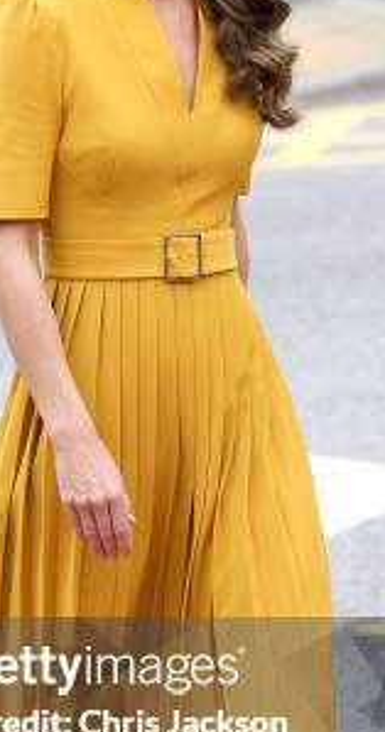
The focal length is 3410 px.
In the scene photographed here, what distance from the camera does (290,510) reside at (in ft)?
17.1

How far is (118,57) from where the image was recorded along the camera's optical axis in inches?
204

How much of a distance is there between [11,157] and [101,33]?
0.80 ft

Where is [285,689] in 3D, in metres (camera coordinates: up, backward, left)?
(-0.49, -5.17, -0.14)

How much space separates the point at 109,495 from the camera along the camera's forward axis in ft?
16.7

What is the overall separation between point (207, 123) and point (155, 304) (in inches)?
11.3

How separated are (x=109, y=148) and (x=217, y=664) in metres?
0.80

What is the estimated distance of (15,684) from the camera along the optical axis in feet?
17.1

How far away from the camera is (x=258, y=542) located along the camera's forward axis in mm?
5172

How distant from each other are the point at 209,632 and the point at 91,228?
64 cm

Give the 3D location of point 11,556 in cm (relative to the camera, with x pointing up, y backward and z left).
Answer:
(-30, -526, 28)

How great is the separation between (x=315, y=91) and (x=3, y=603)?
12578 mm

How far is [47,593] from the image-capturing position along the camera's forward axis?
525 centimetres

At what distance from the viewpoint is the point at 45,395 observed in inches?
201

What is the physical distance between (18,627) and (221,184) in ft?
2.47

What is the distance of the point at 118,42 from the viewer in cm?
518

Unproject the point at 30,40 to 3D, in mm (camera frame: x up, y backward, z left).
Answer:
(488, -5115, 242)

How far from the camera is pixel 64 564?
5.24 metres
